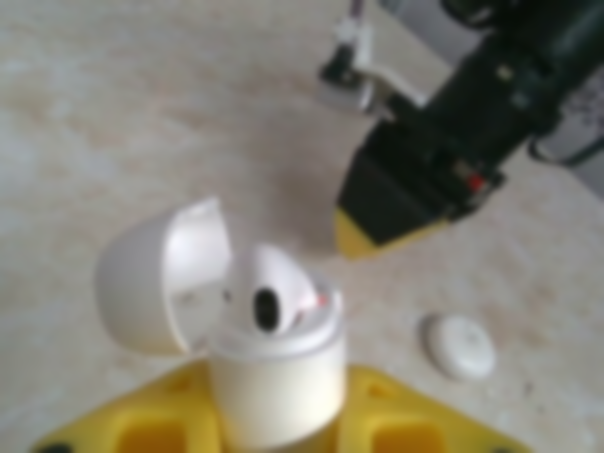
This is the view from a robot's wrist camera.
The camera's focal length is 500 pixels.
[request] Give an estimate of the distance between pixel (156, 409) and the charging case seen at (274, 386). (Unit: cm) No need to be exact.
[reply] 2 cm.
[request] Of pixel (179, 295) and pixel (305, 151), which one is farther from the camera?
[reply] Pixel (305, 151).
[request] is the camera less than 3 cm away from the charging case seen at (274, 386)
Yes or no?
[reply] No.
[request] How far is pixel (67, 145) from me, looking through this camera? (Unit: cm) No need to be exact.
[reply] 34 cm.
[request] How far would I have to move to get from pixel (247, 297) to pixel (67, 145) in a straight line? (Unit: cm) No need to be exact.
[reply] 33 cm.
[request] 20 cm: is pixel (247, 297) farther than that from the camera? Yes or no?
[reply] No.
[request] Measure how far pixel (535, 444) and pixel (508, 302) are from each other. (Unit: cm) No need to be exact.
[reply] 13 cm.
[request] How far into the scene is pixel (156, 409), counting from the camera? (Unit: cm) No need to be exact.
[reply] 7 cm.
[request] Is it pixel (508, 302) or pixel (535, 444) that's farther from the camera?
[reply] Pixel (508, 302).
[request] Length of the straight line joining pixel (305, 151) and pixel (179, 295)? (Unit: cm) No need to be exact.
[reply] 38 cm.
